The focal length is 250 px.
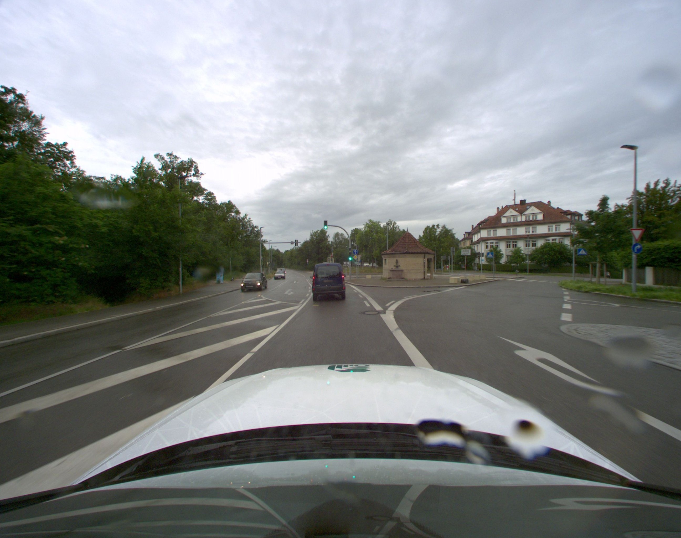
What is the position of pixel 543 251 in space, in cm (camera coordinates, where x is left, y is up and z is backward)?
(-4169, 325, -5365)

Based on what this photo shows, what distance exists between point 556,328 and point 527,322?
2.65ft

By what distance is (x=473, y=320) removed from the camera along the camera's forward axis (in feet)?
24.7

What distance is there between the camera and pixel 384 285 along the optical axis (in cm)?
2007

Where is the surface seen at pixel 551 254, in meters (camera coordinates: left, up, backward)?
(-42.47, 2.65, -52.59)

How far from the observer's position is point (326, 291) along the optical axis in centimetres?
1158

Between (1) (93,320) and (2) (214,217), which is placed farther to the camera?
(2) (214,217)

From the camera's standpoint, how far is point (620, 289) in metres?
14.5

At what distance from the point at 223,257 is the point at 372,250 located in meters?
30.4

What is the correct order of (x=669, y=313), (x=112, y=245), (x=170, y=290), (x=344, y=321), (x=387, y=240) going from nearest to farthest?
(x=344, y=321), (x=669, y=313), (x=112, y=245), (x=170, y=290), (x=387, y=240)

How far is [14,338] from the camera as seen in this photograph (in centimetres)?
624

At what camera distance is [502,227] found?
6339 centimetres

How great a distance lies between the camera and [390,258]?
82.8 ft

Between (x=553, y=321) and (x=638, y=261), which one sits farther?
(x=638, y=261)

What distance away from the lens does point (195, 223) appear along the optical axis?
18.5m

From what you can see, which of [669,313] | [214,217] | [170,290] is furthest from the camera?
[214,217]

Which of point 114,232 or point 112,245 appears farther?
point 114,232

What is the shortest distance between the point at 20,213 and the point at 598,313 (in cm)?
2302

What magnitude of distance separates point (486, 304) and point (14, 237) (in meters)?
19.6

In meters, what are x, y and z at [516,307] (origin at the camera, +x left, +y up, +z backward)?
(-6.80, -1.55, -10.10)

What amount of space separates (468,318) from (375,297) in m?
5.40

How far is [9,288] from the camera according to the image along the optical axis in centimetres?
943

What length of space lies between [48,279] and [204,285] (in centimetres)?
1303
